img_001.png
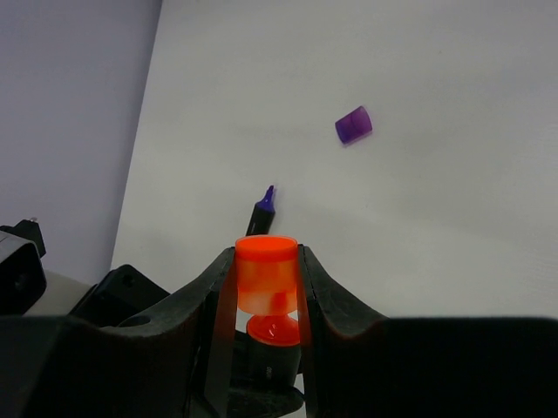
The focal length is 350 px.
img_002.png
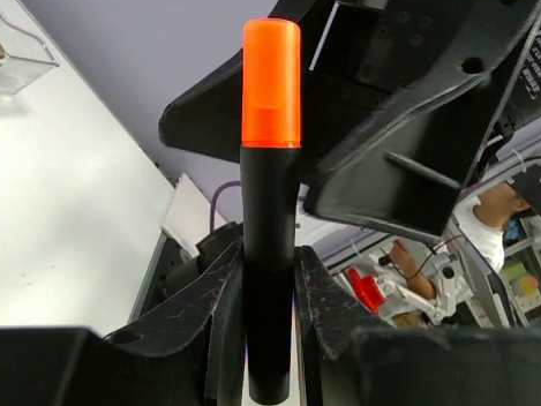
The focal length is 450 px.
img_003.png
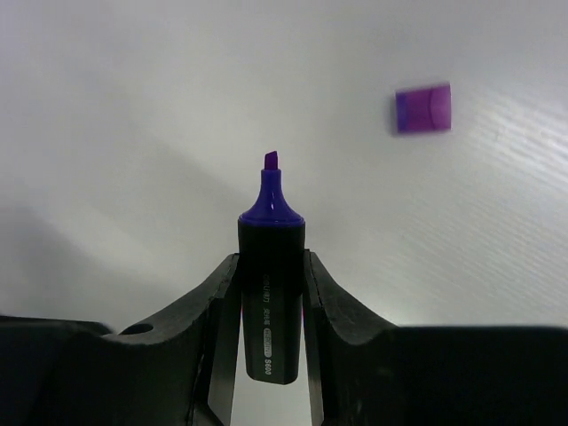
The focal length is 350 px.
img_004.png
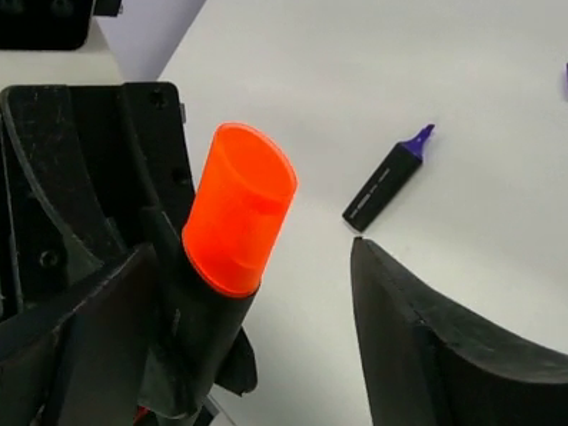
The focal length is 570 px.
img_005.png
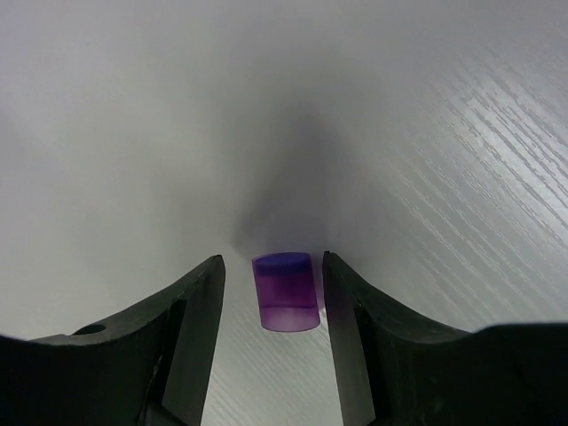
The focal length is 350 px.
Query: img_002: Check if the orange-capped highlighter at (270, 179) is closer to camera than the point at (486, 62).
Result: Yep.
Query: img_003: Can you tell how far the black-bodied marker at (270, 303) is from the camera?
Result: 136 mm.
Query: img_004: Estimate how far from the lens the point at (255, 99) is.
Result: 572 mm.
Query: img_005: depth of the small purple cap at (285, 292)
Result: 141 mm.
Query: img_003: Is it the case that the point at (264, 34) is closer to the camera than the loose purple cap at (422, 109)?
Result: Nope.
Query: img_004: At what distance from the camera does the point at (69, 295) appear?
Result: 105 mm.
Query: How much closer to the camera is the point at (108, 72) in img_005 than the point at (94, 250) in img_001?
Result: 518 mm.
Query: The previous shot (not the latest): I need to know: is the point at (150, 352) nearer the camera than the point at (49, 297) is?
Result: Yep.
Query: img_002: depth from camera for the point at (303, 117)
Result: 210 mm.
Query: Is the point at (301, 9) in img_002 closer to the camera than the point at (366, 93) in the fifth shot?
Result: Nope.
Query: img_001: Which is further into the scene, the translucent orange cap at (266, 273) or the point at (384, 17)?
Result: The point at (384, 17).
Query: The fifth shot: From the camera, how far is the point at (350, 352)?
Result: 86 mm.
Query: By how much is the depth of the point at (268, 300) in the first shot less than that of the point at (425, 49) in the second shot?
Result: 44 mm.
